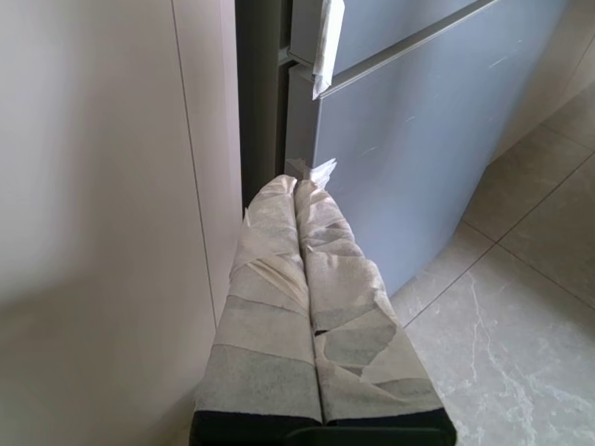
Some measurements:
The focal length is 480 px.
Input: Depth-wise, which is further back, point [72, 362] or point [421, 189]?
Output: point [421, 189]
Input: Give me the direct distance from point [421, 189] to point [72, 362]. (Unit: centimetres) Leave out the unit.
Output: 62.9
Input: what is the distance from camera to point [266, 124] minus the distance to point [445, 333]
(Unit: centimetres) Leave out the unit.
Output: -66.2
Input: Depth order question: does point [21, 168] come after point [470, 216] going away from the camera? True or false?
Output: False
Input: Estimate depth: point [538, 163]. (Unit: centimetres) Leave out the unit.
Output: 166.0
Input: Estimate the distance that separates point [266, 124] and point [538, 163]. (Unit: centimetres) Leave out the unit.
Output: 136.9
